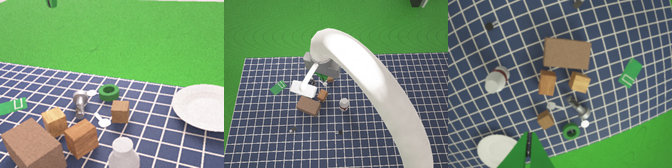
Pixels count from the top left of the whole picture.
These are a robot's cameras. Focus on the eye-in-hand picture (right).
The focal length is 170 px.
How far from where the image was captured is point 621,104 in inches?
20.62

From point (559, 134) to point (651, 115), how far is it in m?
0.353

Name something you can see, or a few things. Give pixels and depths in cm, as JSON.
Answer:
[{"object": "box", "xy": [566, 53], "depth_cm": 38.8}, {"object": "block", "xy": [546, 82], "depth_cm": 41.2}, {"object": "bottle", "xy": [496, 79], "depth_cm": 35.5}, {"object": "cube", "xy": [545, 120], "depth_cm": 46.3}, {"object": "key", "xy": [553, 105], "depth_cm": 48.9}, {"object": "bolt", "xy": [581, 111], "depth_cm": 47.8}]

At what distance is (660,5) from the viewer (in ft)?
1.437

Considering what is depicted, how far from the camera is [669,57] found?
497 millimetres

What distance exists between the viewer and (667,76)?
51.8 cm

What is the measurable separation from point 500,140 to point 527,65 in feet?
0.866

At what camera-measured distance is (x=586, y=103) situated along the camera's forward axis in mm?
505

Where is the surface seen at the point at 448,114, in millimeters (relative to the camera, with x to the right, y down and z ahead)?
(-363, 95, 454)

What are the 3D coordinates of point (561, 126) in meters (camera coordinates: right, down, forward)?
(0.005, 0.134, 0.519)

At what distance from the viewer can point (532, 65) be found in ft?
1.467

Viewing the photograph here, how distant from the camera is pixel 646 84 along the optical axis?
0.514 m

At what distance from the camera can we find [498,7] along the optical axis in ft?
1.268
